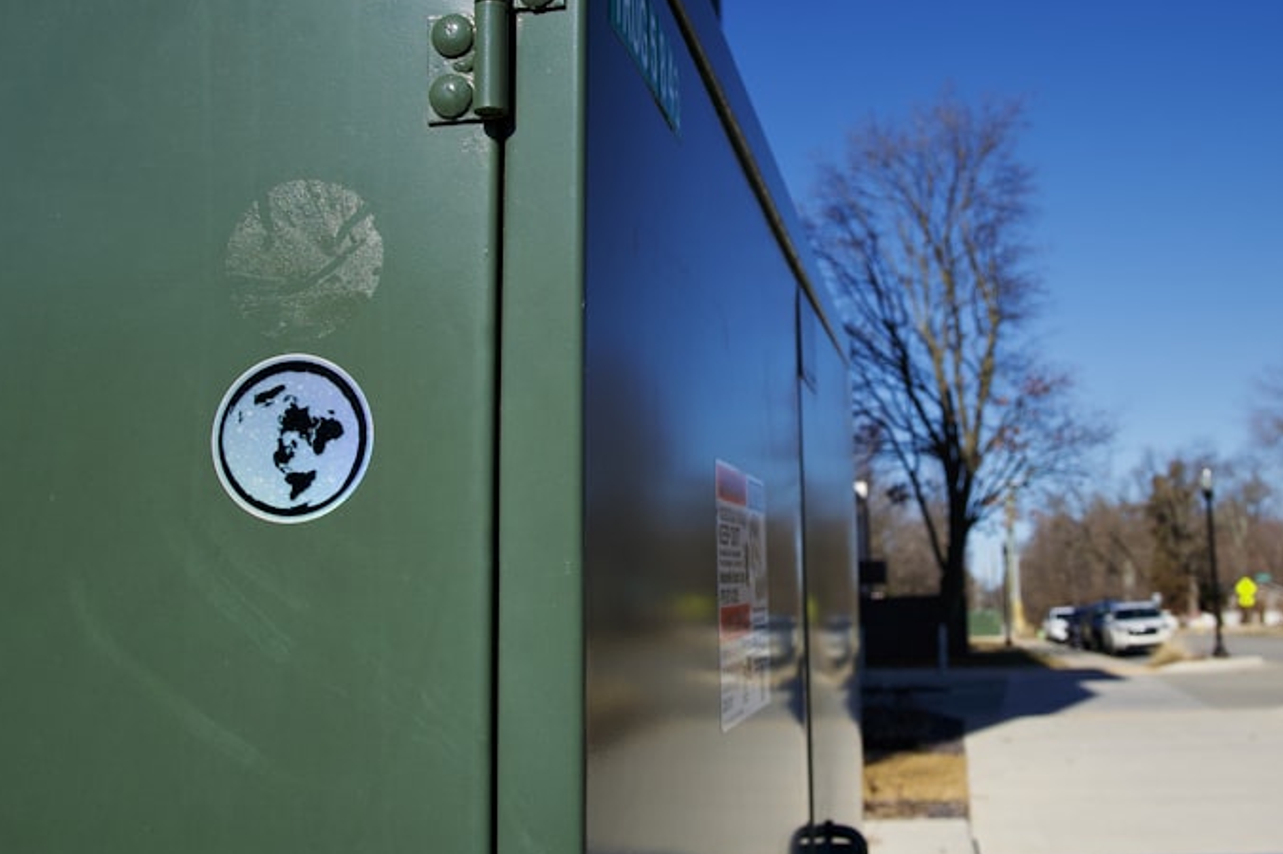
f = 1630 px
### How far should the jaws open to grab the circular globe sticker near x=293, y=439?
0.073 m

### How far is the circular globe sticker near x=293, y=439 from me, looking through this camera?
0.714 m

